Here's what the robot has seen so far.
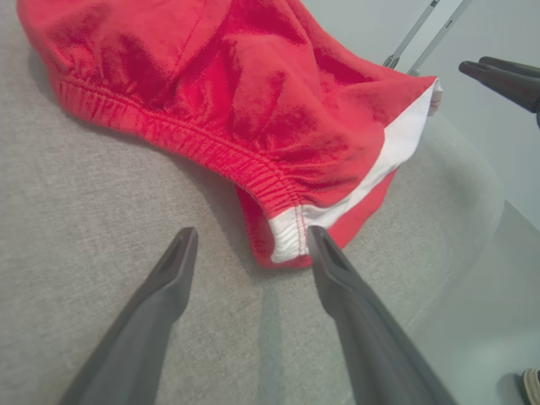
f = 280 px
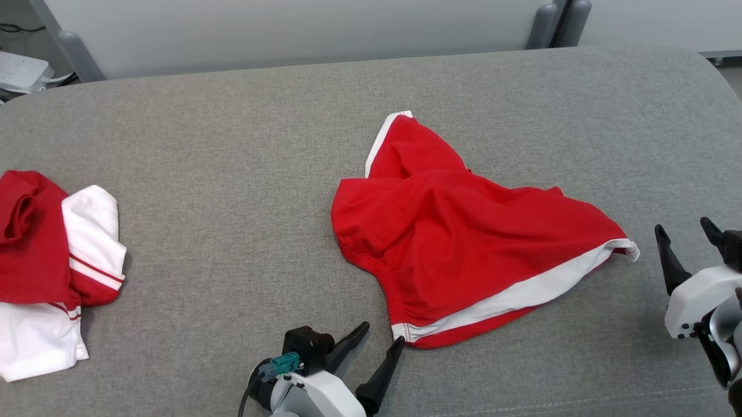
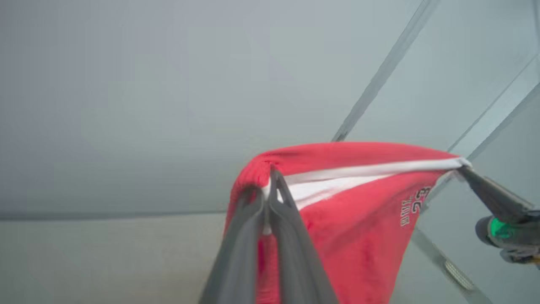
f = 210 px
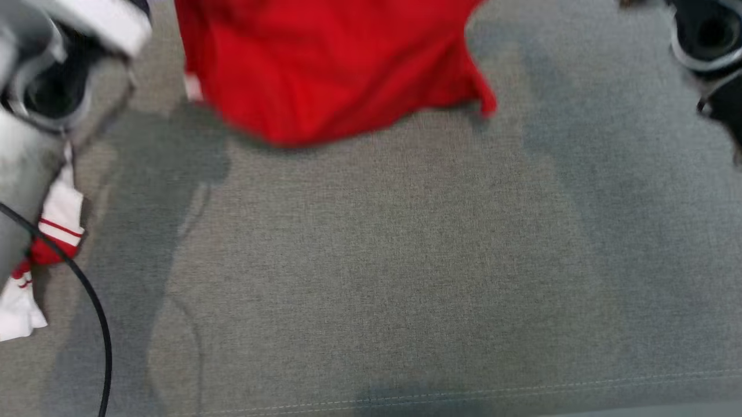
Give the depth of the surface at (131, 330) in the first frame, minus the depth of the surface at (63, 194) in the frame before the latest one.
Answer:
-38.8 centimetres
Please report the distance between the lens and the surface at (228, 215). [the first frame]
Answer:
14.2 centimetres
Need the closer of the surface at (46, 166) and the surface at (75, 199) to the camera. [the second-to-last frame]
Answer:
the surface at (46, 166)
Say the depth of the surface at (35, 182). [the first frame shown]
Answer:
10.5 centimetres
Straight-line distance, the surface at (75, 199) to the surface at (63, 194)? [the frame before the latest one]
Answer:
2.7 centimetres
